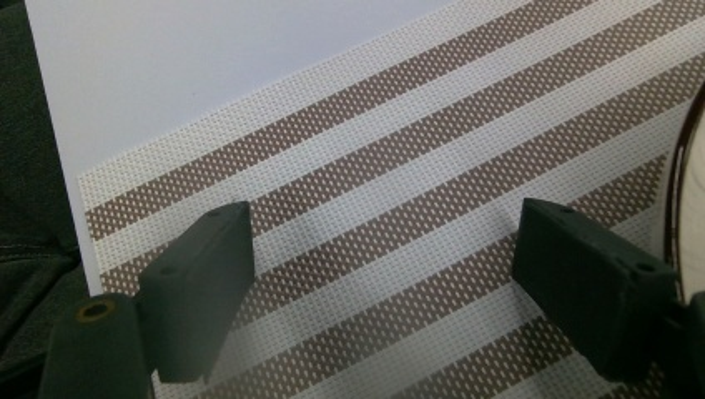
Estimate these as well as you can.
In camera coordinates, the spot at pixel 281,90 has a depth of 128 millimeters.
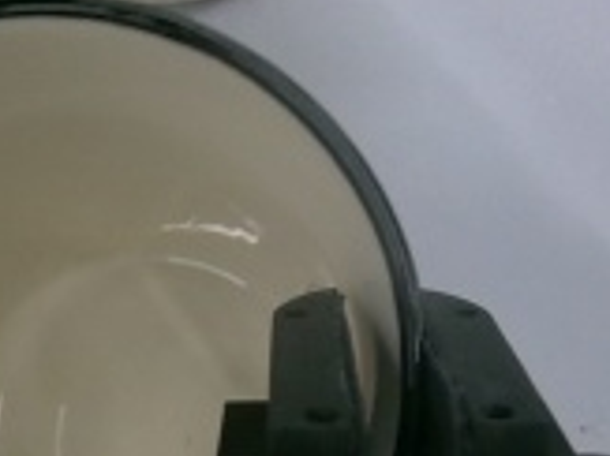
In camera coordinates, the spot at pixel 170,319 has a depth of 159 millimeters.
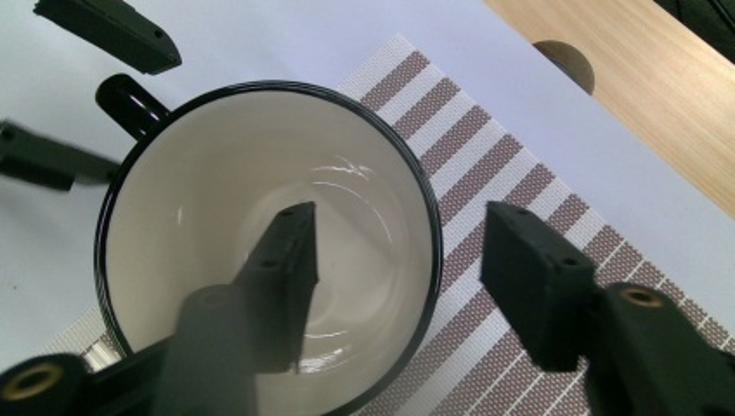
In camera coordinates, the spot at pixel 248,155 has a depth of 137 millimeters.
